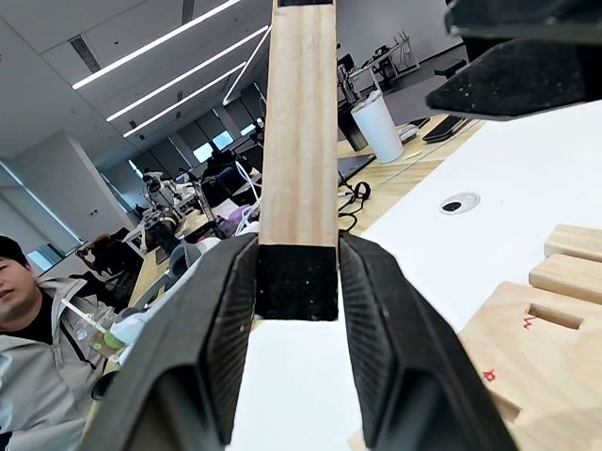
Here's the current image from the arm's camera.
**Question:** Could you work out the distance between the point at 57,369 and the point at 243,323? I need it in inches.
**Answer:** about 40.7 in

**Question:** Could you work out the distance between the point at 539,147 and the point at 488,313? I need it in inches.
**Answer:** about 14.2 in

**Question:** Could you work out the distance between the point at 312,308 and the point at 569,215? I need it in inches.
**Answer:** about 14.9 in

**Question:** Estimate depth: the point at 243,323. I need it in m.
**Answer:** about 0.078 m

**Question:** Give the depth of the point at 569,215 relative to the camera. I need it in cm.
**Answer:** about 32.1 cm

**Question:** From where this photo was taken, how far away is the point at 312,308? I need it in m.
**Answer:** about 0.096 m

